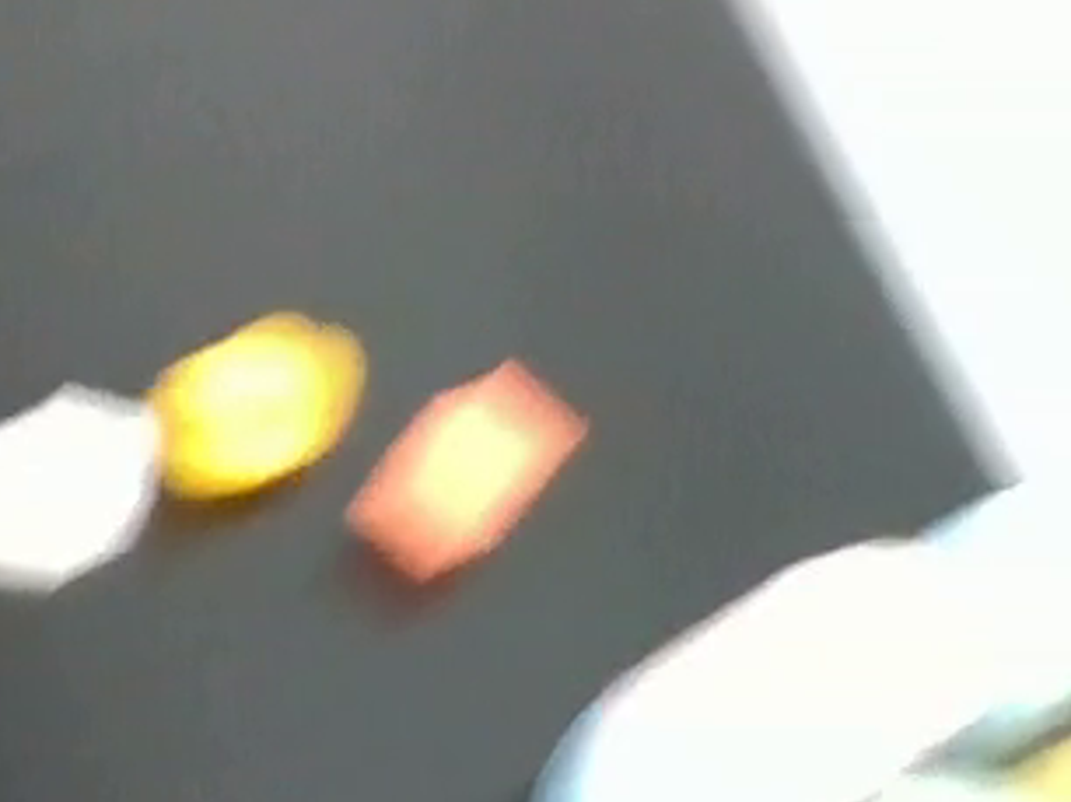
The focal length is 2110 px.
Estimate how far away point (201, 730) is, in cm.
62.0
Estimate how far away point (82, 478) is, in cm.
61.4
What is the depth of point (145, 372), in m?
0.670
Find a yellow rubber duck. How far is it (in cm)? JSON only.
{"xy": [260, 401], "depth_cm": 64.4}
